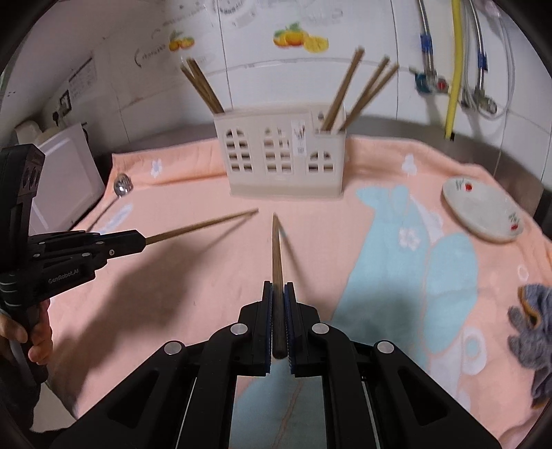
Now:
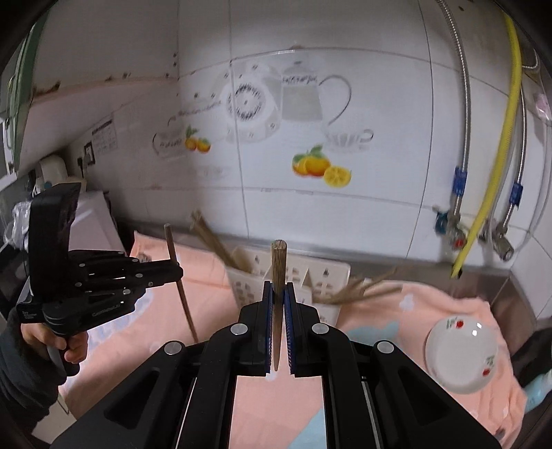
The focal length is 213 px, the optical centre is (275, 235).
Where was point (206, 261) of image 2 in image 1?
[190, 154]
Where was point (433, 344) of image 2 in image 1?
[450, 197]
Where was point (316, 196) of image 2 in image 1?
[299, 62]
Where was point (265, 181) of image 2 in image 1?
[248, 57]
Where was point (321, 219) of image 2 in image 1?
[306, 83]
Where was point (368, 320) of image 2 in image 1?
[375, 182]
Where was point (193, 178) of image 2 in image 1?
[175, 75]
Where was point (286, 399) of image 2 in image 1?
[307, 257]
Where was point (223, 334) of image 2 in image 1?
on the gripper
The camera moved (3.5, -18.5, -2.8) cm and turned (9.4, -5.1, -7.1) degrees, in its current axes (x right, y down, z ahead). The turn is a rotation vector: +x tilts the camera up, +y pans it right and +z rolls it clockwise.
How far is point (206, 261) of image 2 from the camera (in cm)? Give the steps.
Match in image 1: (190, 154)
Lens distortion: too large to triangulate
Estimated depth ≈ 47.4 cm
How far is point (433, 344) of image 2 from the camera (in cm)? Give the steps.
Match in image 1: (450, 197)
Lens distortion: too large to triangulate
Estimated depth ≈ 27.2 cm
